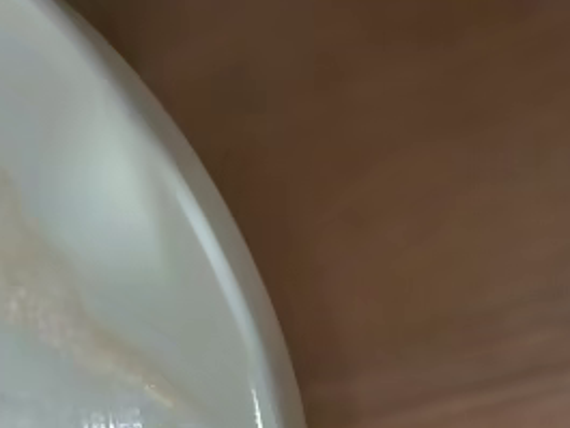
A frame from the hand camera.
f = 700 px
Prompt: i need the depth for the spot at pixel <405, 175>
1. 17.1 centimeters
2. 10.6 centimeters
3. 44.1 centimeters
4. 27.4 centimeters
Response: 4.

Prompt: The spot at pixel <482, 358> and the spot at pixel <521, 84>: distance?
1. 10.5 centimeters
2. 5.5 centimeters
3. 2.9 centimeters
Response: 1.

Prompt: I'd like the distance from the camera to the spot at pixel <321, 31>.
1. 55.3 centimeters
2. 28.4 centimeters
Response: 2.

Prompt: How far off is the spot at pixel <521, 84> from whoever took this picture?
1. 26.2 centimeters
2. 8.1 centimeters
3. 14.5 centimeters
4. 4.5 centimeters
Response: 1.

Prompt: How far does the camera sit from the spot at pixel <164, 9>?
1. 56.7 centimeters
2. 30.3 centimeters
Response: 2.

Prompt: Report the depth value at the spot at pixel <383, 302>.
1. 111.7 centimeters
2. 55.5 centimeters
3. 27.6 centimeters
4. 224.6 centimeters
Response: 3.

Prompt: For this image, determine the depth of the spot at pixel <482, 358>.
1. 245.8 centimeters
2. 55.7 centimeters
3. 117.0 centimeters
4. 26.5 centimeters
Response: 4.

